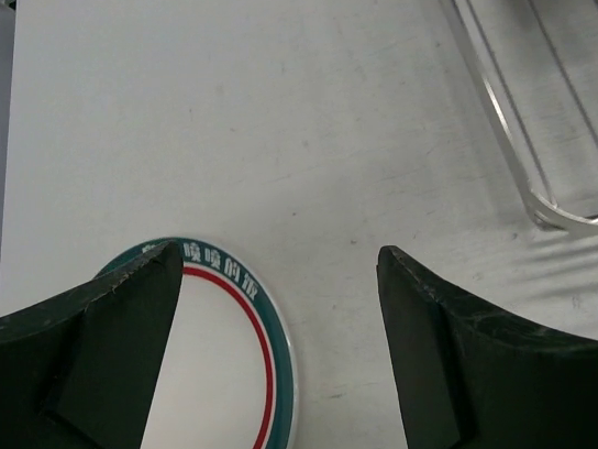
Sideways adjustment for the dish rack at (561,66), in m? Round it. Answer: I'd say 0.17 m right.
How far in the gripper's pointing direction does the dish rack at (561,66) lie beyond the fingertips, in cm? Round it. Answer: Looks like 15 cm.
